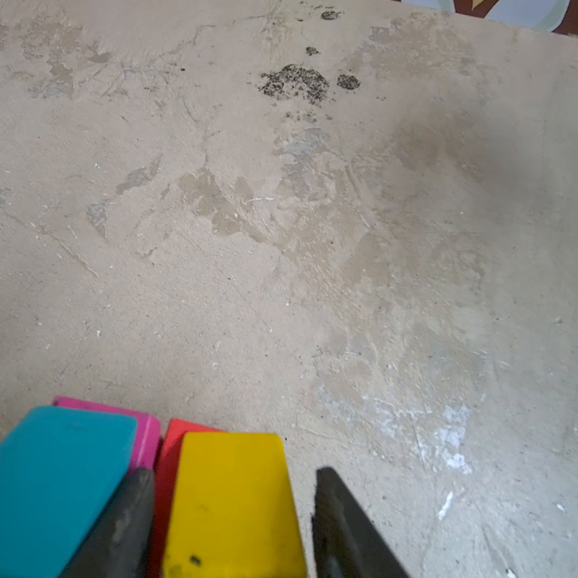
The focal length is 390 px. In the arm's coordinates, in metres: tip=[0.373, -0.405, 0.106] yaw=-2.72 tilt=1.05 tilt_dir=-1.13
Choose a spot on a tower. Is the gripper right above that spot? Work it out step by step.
Tower: at (146, 436)
Where the gripper would land: (228, 495)
Gap right in the picture ≈ -0.022 m
Gap up in the picture ≈ 0.013 m
Picture right, in the arm's axes = (cos(yaw), sin(yaw)) = (cos(-2.72), sin(-2.72)) = (-0.912, -0.409)
Picture up, in the arm's axes = (-sin(yaw), cos(yaw)) = (0.409, -0.912)
Move = gap right * picture right + gap up * picture up = -0.022 * (-0.912, -0.409) + 0.013 * (0.409, -0.912) = (0.025, -0.003) m
Target = tip + move = (0.373, -0.405) + (0.025, -0.003) = (0.398, -0.408) m
Length of the move = sqrt(0.025^2 + (-0.003)^2) = 0.025 m
Lined up (within 0.02 m)? 0.025 >= 0.02, so no
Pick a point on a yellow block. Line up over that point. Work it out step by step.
Yellow block: at (230, 504)
Where the gripper would land: (228, 495)
Gap right in the picture ≈ 0.000 m
Gap up in the picture ≈ -0.002 m
Picture right, in the arm's axes = (cos(yaw), sin(yaw)) = (cos(-2.72), sin(-2.72)) = (-0.912, -0.409)
Picture up, in the arm's axes = (-sin(yaw), cos(yaw)) = (0.409, -0.912)
Move = gap right * picture right + gap up * picture up = 0.000 * (-0.912, -0.409) + (-0.002) * (0.409, -0.912) = (-0.001, 0.002) m
Target = tip + move = (0.373, -0.405) + (-0.001, 0.002) = (0.372, -0.403) m
Length of the move = sqrt((-0.001)^2 + 0.002^2) = 0.002 m
Already lined up (within 0.02 m)? 0.002 < 0.02, so yes
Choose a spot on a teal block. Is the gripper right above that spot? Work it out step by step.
Teal block: at (30, 499)
Where the gripper would land: (228, 495)
Gap right in the picture ≈ -0.040 m
Gap up in the picture ≈ -0.002 m
Picture right, in the arm's axes = (cos(yaw), sin(yaw)) = (cos(-2.72), sin(-2.72)) = (-0.912, -0.409)
Picture up, in the arm's axes = (-sin(yaw), cos(yaw)) = (0.409, -0.912)
Move = gap right * picture right + gap up * picture up = -0.040 * (-0.912, -0.409) + (-0.002) * (0.409, -0.912) = (0.036, 0.018) m
Target = tip + move = (0.373, -0.405) + (0.036, 0.018) = (0.409, -0.387) m
Length of the move = sqrt(0.036^2 + 0.018^2) = 0.040 m
Lined up (within 0.02 m)? 0.040 >= 0.02, so no
